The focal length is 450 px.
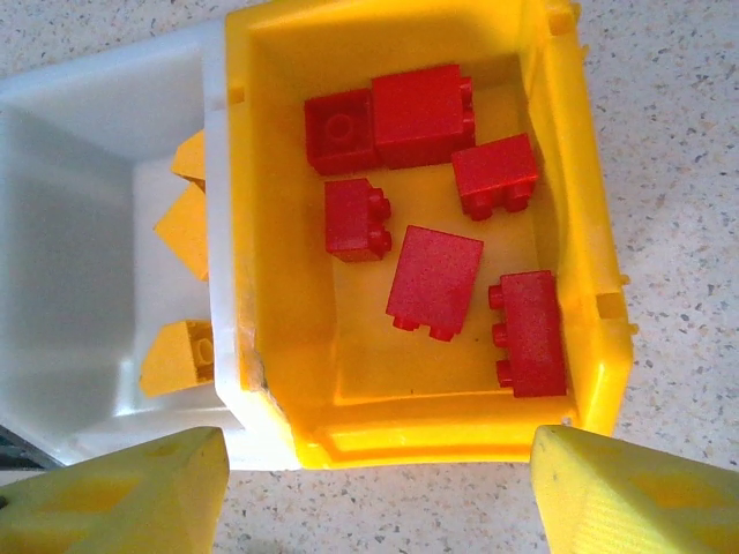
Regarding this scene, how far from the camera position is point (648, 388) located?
0.629 feet

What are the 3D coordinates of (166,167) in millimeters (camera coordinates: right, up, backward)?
(-118, 66, -261)

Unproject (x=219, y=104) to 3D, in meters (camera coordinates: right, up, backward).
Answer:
(-0.056, 0.066, -0.166)

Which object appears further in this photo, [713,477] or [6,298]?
[6,298]

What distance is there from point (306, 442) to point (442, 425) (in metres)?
0.053

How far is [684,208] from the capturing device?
0.640 ft

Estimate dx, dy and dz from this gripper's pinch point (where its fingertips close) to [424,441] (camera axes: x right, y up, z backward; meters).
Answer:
(0.019, -0.028, -0.082)

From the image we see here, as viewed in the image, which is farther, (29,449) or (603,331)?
(29,449)

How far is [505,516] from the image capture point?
201mm

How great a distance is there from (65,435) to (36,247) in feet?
0.285

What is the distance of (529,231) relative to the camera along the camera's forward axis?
8.07 inches

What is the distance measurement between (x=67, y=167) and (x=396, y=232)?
0.540ft

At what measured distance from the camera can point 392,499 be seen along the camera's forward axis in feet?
0.701

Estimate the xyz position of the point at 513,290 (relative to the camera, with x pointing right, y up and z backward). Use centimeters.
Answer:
(5.5, -0.3, -17.6)

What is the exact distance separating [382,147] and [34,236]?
0.161 metres

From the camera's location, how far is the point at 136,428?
204 mm

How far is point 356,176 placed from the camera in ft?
0.744

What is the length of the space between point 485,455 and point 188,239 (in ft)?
0.535

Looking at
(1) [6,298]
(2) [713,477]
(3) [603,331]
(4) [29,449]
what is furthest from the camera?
(4) [29,449]

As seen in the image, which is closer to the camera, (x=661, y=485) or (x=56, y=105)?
(x=661, y=485)

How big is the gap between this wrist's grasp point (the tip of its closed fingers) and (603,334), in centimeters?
7.6

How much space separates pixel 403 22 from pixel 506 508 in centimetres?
20.7

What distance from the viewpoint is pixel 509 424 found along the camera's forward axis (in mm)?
163

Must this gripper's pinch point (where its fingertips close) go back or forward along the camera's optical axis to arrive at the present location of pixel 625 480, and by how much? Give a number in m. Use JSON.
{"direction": "back", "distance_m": 0.026}

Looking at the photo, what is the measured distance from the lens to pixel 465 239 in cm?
18.4

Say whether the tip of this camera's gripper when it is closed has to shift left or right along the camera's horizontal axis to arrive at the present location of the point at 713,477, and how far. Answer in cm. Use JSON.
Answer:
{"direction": "right", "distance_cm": 5.0}

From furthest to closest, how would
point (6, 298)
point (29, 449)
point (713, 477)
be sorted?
point (29, 449) → point (6, 298) → point (713, 477)
